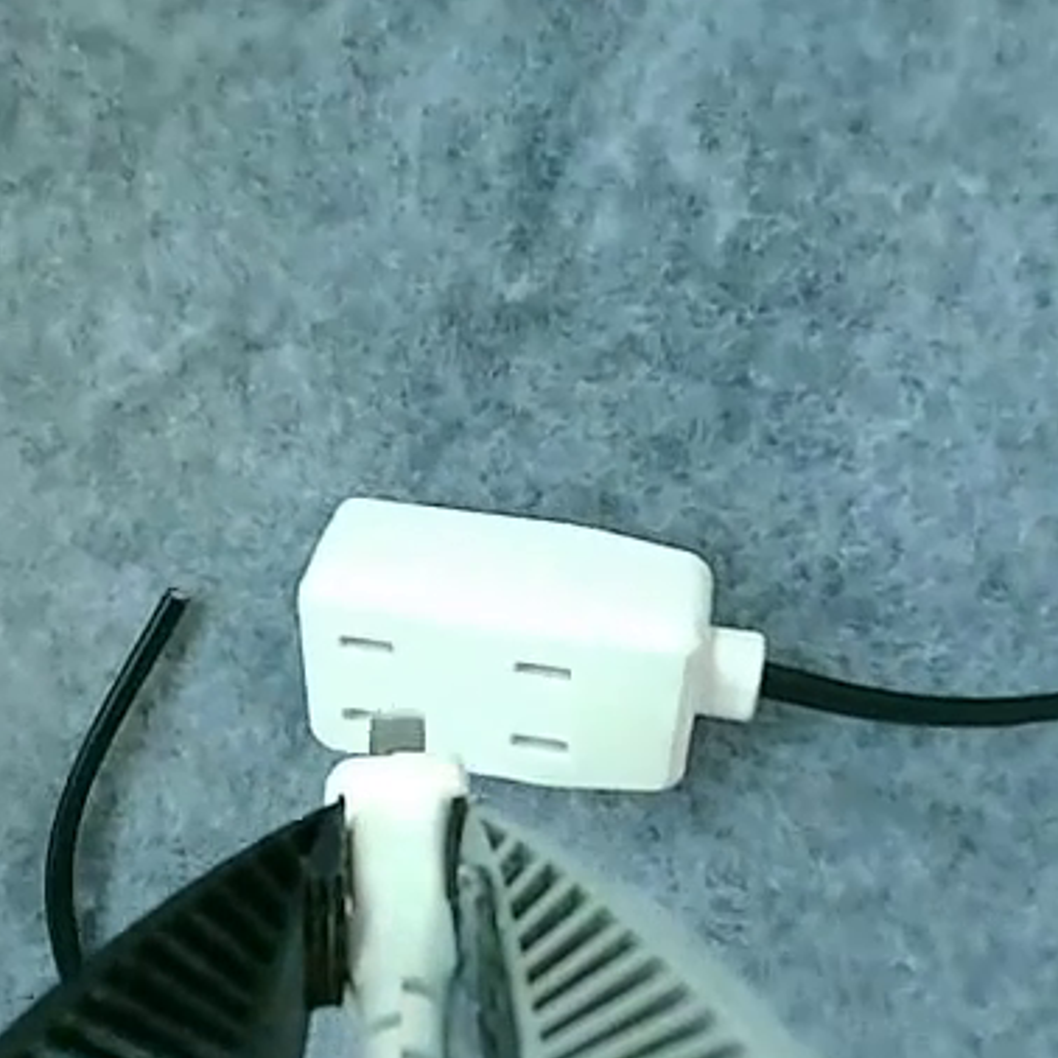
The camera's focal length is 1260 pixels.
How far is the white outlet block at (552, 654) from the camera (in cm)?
14.5
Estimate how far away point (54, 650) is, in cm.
19.3
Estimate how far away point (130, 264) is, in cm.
17.5
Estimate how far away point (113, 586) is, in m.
0.188
